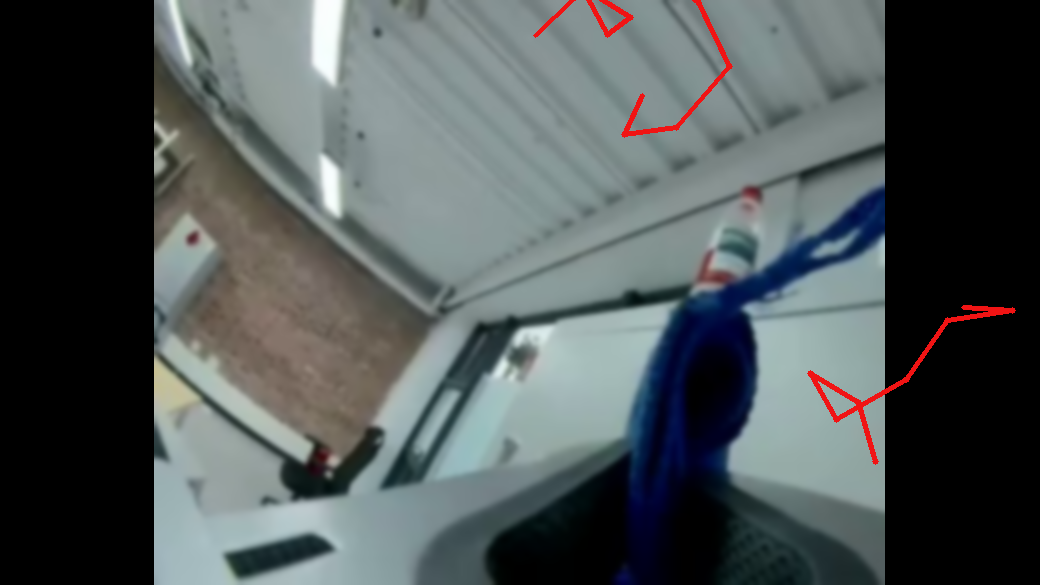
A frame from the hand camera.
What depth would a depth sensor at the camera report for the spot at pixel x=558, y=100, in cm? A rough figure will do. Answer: Somewhere near 145 cm.
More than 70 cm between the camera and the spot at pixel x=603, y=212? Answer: yes
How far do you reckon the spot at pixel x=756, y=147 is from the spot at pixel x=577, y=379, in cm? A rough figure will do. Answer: Estimated: 112 cm.
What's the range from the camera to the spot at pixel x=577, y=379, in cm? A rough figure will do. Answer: Depth: 38 cm.
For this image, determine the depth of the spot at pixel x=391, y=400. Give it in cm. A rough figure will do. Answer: 452 cm.
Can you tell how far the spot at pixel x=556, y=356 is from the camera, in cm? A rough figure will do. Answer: 46 cm.
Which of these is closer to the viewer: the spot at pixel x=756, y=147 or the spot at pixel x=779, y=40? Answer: The spot at pixel x=779, y=40, by the look of it.
